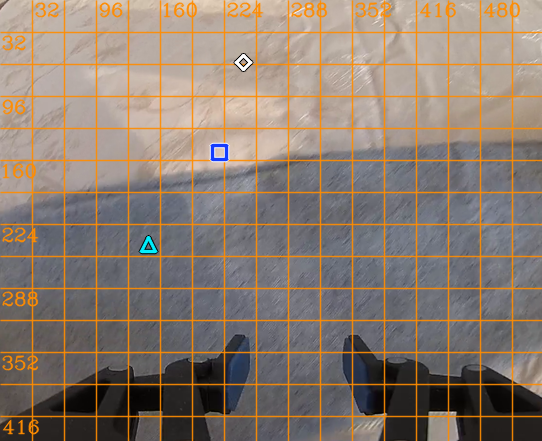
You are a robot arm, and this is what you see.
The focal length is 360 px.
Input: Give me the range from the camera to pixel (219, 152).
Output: 31.3 centimeters
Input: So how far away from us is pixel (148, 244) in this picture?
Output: 27.2 centimeters
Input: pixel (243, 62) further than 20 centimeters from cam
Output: yes
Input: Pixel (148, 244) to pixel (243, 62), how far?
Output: 22.1 centimeters
